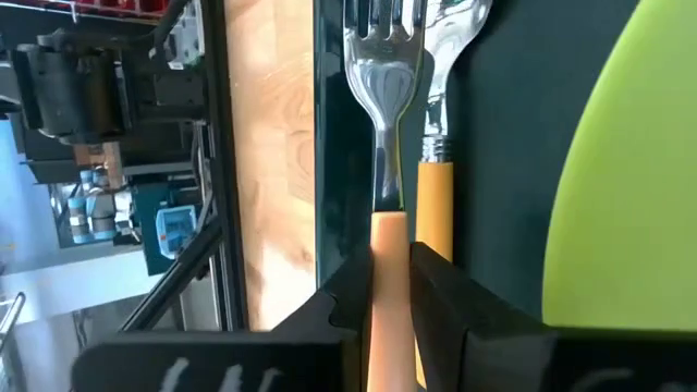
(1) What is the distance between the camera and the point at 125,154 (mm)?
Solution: 2155 mm
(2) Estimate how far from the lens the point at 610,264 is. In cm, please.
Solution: 7.6 cm
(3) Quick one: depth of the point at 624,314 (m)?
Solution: 0.075 m
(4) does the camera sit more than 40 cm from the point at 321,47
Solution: no
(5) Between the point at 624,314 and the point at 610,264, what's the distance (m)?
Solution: 0.011 m
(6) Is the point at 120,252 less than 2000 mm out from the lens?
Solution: no
